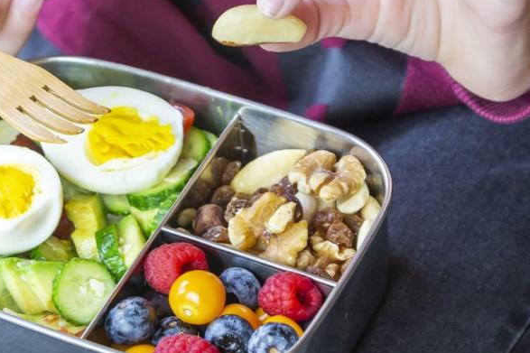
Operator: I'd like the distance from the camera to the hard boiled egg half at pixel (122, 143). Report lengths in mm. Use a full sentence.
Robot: From the lens, the hard boiled egg half at pixel (122, 143) is about 655mm away.
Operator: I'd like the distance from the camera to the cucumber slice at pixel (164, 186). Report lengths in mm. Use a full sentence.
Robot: From the lens, the cucumber slice at pixel (164, 186) is about 655mm away.
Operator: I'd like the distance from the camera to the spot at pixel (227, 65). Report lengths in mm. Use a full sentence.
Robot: From the lens, the spot at pixel (227, 65) is about 728mm away.
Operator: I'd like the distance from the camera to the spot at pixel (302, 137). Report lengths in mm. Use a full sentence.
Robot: From the lens, the spot at pixel (302, 137) is about 643mm away.
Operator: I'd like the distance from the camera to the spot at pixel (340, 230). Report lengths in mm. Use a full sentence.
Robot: From the lens, the spot at pixel (340, 230) is about 620mm away.
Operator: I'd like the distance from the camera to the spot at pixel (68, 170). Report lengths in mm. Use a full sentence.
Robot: From the lens, the spot at pixel (68, 170) is about 658mm away.
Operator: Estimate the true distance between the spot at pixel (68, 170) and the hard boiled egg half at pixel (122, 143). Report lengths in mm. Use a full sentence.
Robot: distance from the spot at pixel (68, 170) to the hard boiled egg half at pixel (122, 143) is roughly 24mm
